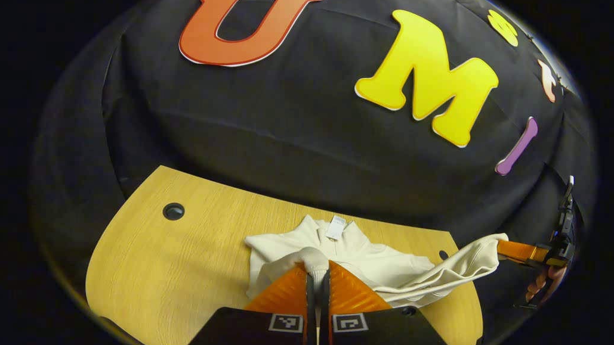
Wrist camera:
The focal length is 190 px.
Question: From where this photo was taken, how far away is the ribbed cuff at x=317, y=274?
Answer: About 4.4 inches.

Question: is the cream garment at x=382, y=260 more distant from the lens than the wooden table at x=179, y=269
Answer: Yes.

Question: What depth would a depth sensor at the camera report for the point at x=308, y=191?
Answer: About 20.2 inches.

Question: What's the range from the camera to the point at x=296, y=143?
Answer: About 16.8 inches.

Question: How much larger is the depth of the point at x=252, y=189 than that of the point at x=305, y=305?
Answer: About 17.0 inches.

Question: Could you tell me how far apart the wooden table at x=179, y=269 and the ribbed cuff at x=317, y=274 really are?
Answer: About 11.9 inches.

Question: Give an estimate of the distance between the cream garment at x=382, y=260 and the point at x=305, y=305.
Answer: About 16.8 inches.

